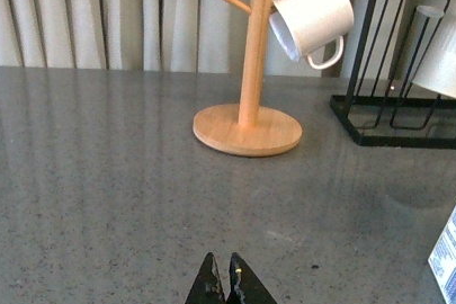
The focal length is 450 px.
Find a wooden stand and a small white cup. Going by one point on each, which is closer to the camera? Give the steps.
Wooden stand: at (244, 130), depth ≈ 51.4 cm
Small white cup: at (312, 17), depth ≈ 44.1 cm
Depths: 44.1 < 51.4
Closer to the camera: small white cup
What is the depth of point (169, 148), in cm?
49.7
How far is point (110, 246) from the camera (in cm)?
34.7
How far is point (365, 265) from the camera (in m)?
0.338
